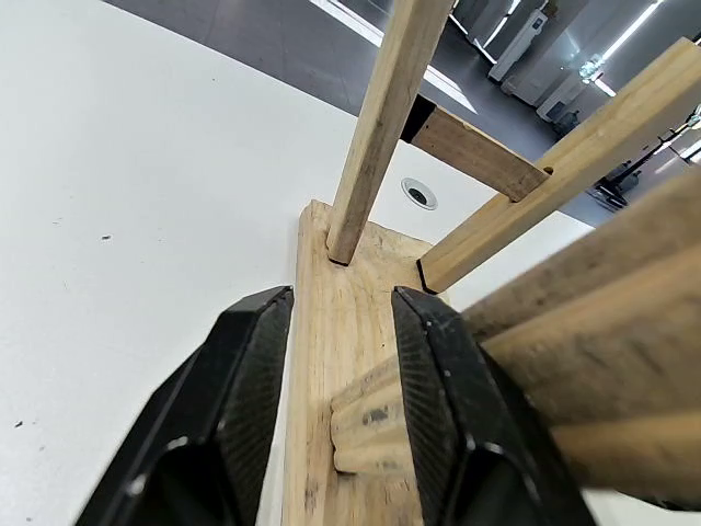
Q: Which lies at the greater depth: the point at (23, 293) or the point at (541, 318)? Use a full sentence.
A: Ranking the point at (23, 293) and the point at (541, 318) by depth, the farther comes out as the point at (23, 293).
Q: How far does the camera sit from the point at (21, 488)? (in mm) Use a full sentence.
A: The z-distance from the camera to the point at (21, 488) is 117 millimetres.
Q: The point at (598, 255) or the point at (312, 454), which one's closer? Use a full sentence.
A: In the comparison between the point at (312, 454) and the point at (598, 255), the closer to the camera is the point at (598, 255).
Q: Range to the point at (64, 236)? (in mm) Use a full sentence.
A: Looking through the camera, the point at (64, 236) is about 176 millimetres away.
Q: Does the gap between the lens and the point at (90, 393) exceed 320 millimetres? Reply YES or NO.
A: NO
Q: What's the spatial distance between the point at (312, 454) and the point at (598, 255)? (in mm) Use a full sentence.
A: A straight line from the point at (312, 454) to the point at (598, 255) would be 142 millimetres long.
